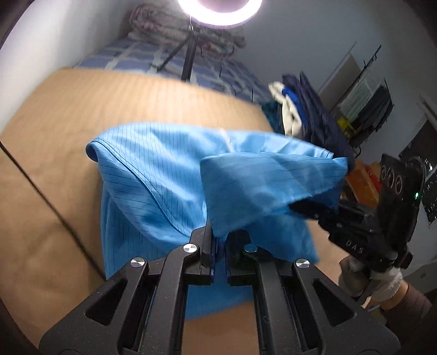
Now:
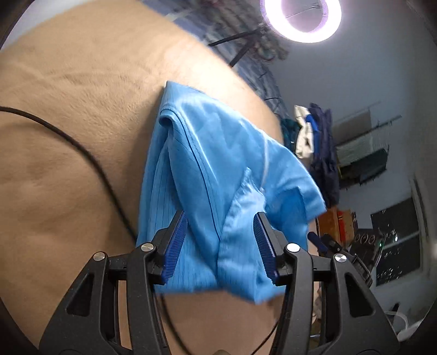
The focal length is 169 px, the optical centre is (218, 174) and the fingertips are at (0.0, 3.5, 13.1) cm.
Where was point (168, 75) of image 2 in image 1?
[112, 126]
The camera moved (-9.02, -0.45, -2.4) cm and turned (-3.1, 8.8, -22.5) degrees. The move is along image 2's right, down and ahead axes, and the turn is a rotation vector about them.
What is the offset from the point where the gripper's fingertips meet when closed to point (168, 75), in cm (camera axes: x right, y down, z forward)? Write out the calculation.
In image 1: (112, 126)
Lens distortion: too large to triangulate
Depth ~ 23.6 cm
Right of the camera ~ -8.2 cm
Down from the camera ~ -16.4 cm
Offset = (right, down, depth) - fingertips = (-8.2, -16.4, 23.6) - (0.0, 3.5, 13.1) = (-8.2, -19.9, 10.5) cm
Between the fingers? no
